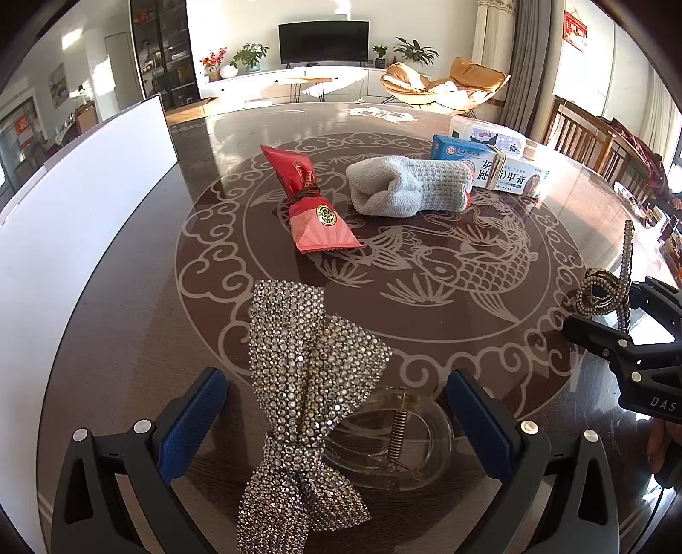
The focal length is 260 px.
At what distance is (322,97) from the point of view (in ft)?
6.613

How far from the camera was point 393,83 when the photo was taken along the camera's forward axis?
1254 mm

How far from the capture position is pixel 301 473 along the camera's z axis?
2.40 inches

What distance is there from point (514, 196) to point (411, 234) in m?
0.160

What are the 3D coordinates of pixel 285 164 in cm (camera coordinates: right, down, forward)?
(-3.5, -9.4, 17.0)

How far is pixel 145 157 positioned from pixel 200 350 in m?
0.237

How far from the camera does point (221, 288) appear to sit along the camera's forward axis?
0.145m

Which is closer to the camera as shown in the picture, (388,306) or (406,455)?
(406,455)

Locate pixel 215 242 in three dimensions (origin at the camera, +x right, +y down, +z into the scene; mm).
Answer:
(-83, -37, 168)

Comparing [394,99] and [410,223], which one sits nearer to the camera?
[410,223]

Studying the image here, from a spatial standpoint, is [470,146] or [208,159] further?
[208,159]

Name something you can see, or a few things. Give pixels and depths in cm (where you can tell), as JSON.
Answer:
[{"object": "rhinestone bow hair clip", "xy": [307, 383], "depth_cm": 7.5}, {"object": "rolled grey sock", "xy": [405, 187], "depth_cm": 15.4}, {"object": "red sachet", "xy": [315, 212], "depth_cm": 14.5}, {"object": "blue-and-white ointment box", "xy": [485, 168], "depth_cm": 19.6}, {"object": "clear lidded case", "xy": [486, 132]}, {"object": "white-walled container", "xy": [85, 200]}]

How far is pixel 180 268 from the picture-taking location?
155 millimetres

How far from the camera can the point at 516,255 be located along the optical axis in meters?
0.164

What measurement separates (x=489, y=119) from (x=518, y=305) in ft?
8.853

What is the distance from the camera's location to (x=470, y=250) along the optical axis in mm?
165

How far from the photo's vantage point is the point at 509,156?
0.609ft

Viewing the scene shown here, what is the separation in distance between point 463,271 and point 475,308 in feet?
0.093
